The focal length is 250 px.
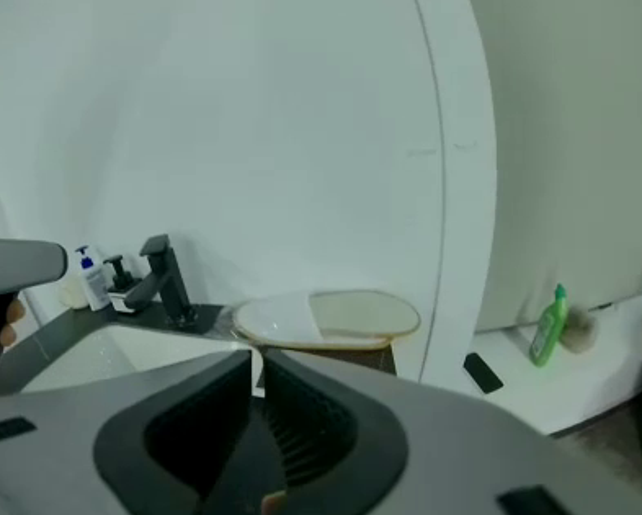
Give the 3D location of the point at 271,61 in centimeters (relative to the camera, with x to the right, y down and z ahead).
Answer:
(-6.0, -30.3, 30.8)

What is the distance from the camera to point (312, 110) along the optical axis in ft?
1.12

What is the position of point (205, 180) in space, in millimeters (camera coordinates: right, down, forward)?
(-205, -138, 393)

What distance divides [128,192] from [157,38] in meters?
0.32

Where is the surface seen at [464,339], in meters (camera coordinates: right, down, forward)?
(0.301, 0.170, 0.502)

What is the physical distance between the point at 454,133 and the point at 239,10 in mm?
394

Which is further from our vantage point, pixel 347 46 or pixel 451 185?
pixel 451 185

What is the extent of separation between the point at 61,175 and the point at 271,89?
59.8 centimetres

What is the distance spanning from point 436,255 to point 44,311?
4.285 feet

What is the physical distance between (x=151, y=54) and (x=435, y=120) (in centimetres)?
50.8

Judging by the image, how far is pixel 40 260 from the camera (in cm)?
8.2

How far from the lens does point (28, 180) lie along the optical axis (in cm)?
38.7

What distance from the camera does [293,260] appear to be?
1.488 feet

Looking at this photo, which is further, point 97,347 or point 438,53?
point 97,347

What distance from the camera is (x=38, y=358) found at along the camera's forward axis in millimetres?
307

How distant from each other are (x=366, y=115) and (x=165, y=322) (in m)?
0.55

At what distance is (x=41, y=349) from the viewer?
33.3cm

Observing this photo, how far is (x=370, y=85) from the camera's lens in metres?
0.32

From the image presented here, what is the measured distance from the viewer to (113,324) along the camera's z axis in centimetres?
43.6

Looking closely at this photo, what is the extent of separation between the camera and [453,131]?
0.34 m

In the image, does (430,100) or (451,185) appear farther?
(451,185)
